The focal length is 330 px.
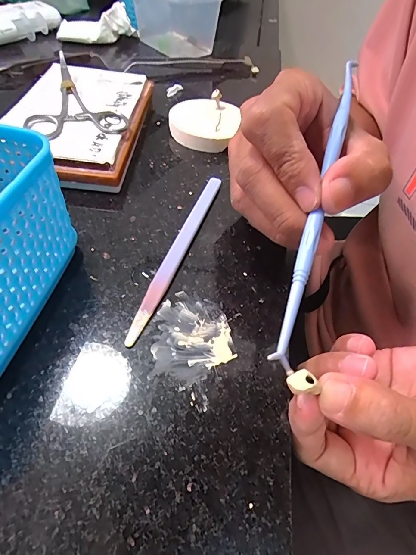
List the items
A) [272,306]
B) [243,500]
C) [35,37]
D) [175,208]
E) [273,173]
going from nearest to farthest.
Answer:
[243,500], [273,173], [272,306], [175,208], [35,37]

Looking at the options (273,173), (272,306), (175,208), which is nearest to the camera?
(273,173)

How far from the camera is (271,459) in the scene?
0.13m

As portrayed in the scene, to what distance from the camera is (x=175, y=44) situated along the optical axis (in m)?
0.40

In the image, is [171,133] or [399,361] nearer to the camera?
[399,361]

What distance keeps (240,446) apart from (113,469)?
1.99 inches

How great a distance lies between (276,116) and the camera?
13.4 centimetres

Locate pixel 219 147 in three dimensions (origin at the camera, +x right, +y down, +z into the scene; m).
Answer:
(0.010, -0.106, 0.270)

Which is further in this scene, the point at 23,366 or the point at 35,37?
the point at 35,37

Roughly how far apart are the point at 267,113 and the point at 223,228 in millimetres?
91

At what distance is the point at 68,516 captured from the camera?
0.12 metres

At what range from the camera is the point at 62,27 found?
0.39m

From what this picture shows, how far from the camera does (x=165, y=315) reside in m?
0.17

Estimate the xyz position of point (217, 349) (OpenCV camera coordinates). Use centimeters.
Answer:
(0.5, 3.5, 16.3)

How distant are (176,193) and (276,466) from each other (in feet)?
0.58

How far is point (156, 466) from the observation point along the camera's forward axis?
12.9cm

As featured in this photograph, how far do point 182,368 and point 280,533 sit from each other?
0.235ft

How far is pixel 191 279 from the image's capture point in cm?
18.9

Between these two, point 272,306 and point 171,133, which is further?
point 171,133

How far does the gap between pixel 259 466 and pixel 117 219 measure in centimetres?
16.0

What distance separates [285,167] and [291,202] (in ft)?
0.05

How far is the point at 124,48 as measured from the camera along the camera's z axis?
41.5cm

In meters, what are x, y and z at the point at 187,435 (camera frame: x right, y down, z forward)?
(-0.008, 0.065, 0.137)
